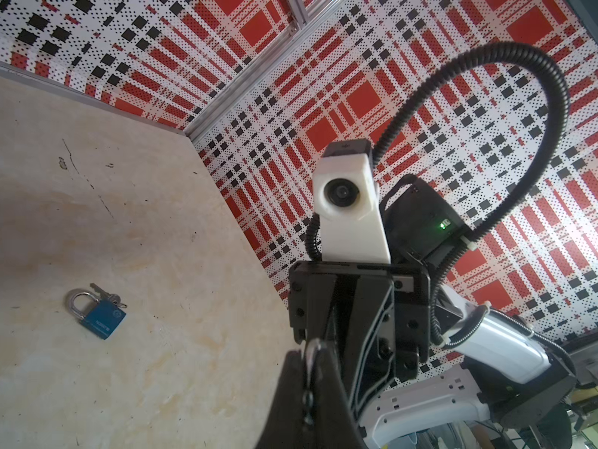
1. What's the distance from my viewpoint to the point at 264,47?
About 703 millimeters.
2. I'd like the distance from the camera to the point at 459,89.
That's 612 millimeters.
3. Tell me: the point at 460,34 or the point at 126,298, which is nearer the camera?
Should be the point at 126,298.
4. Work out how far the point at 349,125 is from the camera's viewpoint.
About 695 millimeters.
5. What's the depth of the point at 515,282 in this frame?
It's 613 millimeters away.
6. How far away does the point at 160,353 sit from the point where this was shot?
I'd estimate 373 millimeters.
